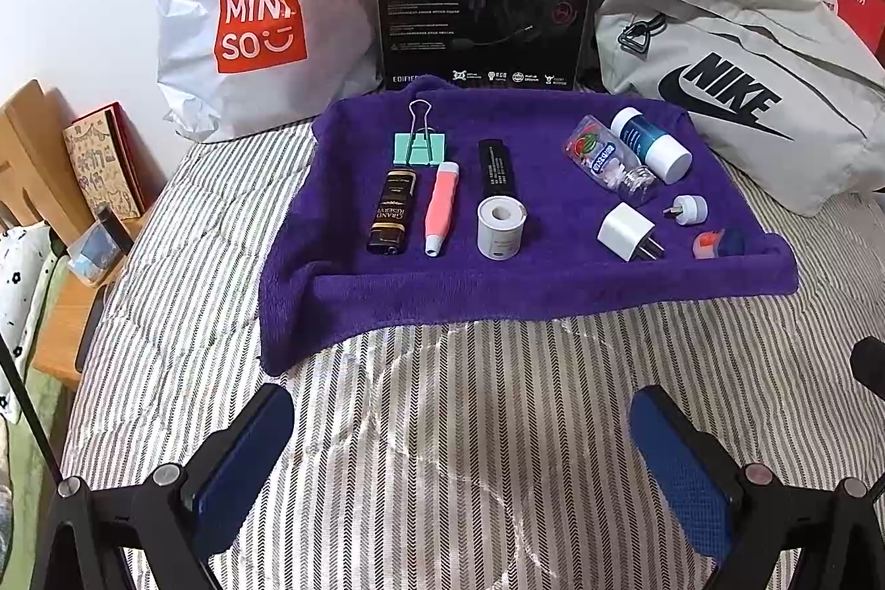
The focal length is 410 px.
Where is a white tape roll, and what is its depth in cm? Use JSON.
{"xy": [501, 227], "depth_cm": 24.3}
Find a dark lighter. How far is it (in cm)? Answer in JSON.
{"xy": [393, 211], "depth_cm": 27.7}
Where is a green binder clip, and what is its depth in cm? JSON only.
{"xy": [420, 145], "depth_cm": 31.6}
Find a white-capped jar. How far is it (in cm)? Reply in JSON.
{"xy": [653, 145], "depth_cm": 30.2}
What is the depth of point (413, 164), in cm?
32.1
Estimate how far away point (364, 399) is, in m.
0.212
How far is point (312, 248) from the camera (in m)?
0.226
